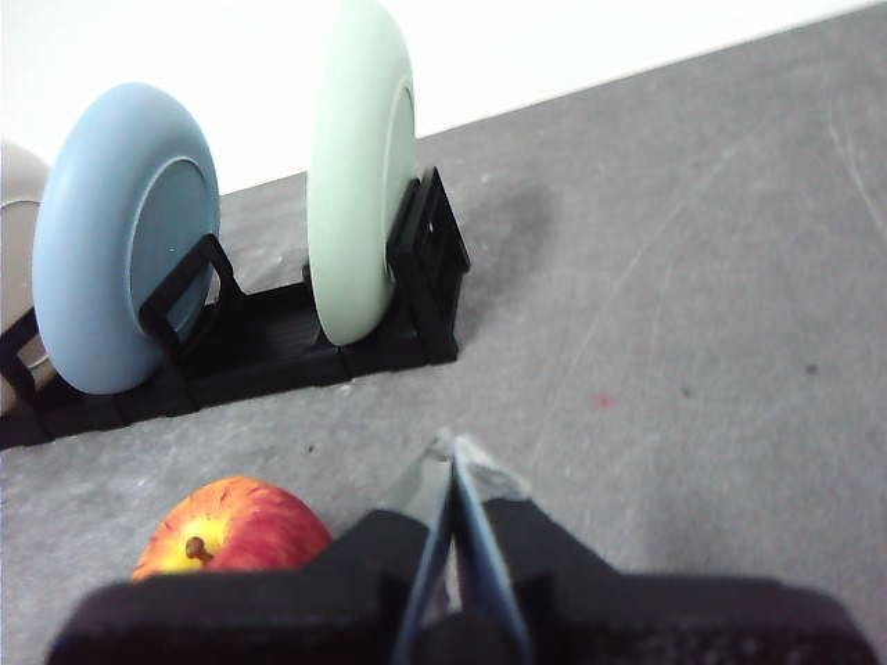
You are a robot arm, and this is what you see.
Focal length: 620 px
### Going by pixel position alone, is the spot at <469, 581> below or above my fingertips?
below

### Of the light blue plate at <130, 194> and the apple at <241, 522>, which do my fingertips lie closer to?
the apple

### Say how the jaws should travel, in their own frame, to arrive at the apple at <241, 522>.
left by 0.074 m; down by 0.069 m; forward by 0.064 m

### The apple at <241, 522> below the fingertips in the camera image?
yes

